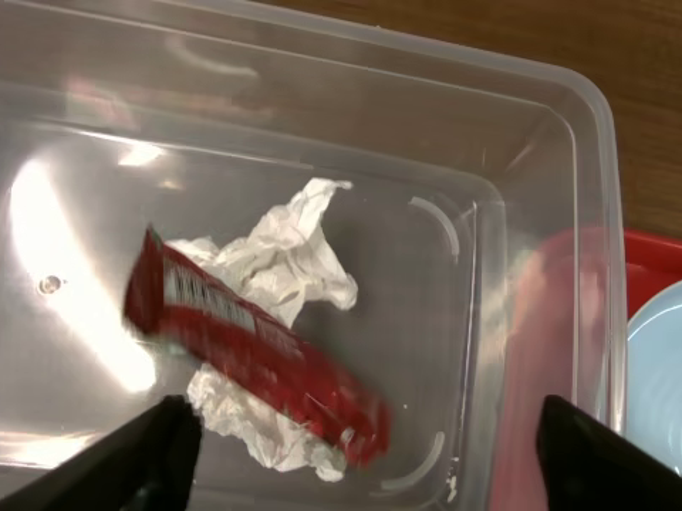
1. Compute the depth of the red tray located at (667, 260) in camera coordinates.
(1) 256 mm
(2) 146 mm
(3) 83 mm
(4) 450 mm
(1) 256 mm
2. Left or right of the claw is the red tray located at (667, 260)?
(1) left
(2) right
(2) right
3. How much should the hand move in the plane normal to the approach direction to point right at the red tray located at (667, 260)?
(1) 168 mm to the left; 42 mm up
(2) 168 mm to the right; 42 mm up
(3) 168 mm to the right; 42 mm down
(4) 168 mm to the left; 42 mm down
(3) 168 mm to the right; 42 mm down
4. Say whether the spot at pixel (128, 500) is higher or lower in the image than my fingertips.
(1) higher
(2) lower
(2) lower
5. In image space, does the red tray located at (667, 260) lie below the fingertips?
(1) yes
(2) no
(2) no
